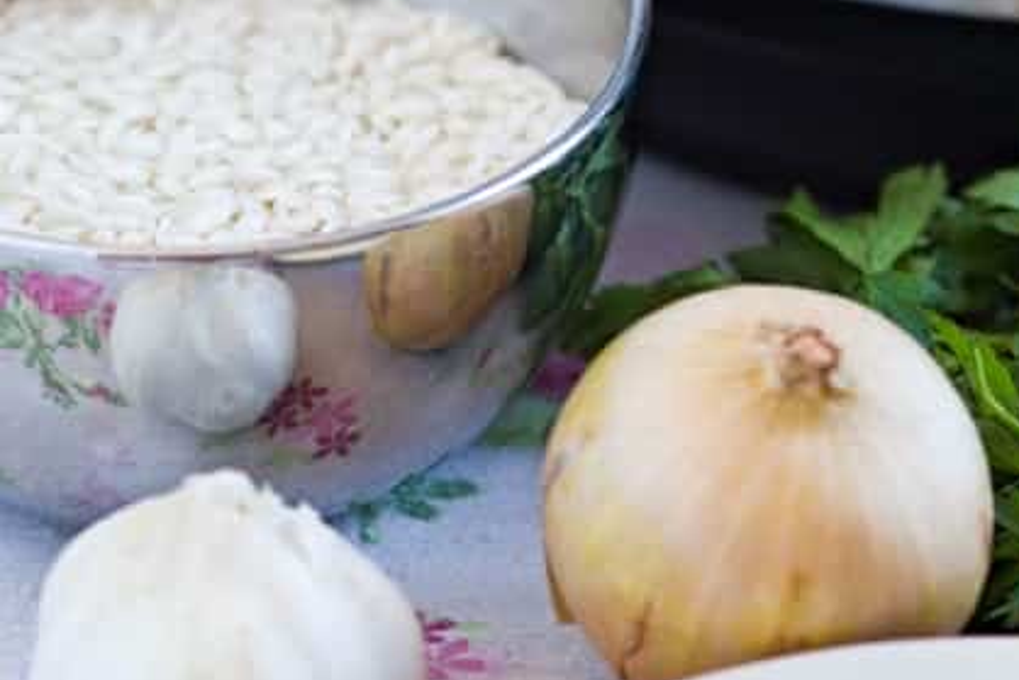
the white onion distance from viewpoint	85.2 cm.
the surface at [432, 517] distance from lens	94.6 cm.
line length the surface at [949, 35] to the white onion at [759, 486]	16.1 cm.
